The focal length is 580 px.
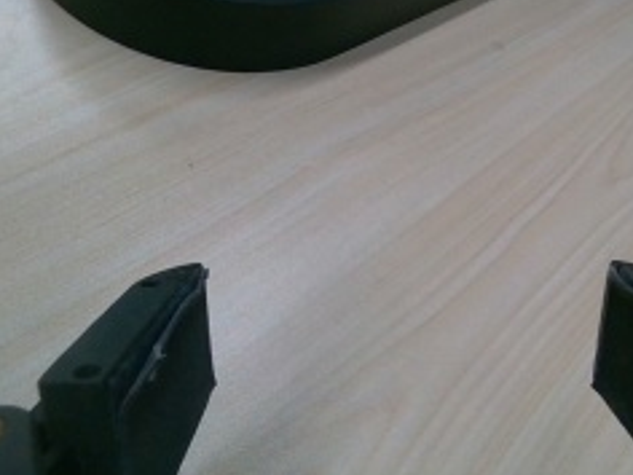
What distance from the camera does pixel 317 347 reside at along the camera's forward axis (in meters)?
0.161

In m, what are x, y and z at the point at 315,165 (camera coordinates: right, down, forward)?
(0.000, -0.024, 0.199)

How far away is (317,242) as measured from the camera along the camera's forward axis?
7.15 inches

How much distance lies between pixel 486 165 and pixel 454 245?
44 millimetres

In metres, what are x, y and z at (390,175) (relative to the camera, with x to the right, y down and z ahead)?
(0.026, -0.022, 0.204)

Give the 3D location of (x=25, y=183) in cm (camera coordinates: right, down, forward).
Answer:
(-8.3, -1.5, 17.1)

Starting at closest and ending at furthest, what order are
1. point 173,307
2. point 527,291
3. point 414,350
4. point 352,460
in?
point 173,307
point 352,460
point 414,350
point 527,291

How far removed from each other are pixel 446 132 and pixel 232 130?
0.082 metres

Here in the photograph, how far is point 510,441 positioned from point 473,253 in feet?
0.206

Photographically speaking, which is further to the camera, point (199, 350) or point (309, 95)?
point (309, 95)

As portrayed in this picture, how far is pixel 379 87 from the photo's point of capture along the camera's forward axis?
9.06 inches

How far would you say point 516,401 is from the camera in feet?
0.540

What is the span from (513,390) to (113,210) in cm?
12.8

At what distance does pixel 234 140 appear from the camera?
7.78 inches

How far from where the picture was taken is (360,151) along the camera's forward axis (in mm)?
208

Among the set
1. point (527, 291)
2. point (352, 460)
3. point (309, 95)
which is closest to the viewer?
point (352, 460)

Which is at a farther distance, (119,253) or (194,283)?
(119,253)

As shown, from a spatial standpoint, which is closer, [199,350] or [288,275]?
[199,350]

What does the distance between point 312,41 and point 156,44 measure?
0.181 ft

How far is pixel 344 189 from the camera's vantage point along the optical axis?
0.644ft

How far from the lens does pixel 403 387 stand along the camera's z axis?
160mm

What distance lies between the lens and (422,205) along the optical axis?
0.200m

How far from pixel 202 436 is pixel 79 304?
48 mm
